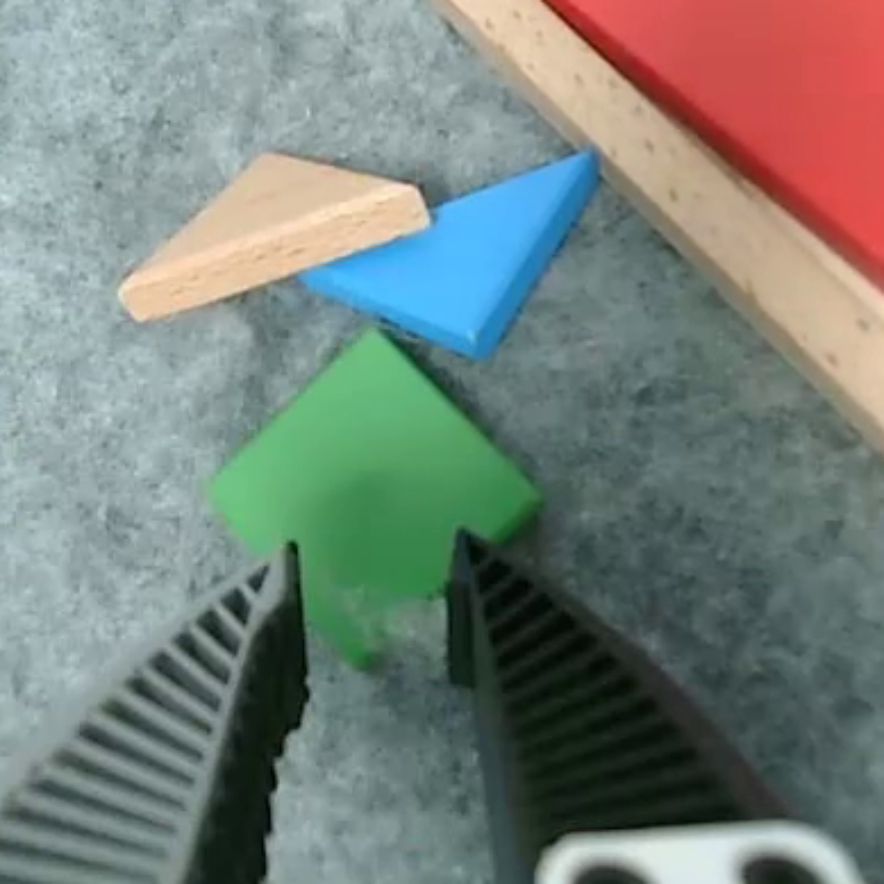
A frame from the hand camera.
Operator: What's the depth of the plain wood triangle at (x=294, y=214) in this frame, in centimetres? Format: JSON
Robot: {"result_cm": 13.8}
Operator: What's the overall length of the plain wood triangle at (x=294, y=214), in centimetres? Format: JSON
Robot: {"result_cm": 3.7}
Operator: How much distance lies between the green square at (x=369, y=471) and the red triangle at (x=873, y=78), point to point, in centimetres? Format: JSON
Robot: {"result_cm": 8.1}
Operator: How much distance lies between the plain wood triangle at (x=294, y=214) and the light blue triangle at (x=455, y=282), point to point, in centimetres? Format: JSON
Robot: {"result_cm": 2.3}
